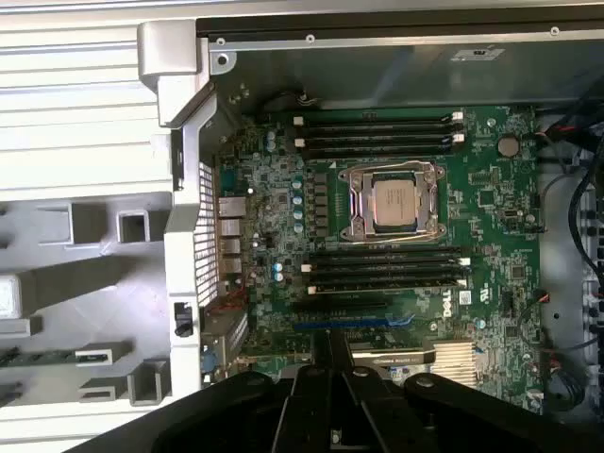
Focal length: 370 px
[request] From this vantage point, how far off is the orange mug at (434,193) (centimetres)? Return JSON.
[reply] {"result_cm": null}
[request] At which pixel can you see the motherboard, and how far away, in centimetres? Return JSON.
[reply] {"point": [485, 204], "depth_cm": 35.5}
[request] Distance of the spot at pixel (374,162) from the lens (centimetres)? Return JSON.
[reply] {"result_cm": 35.5}
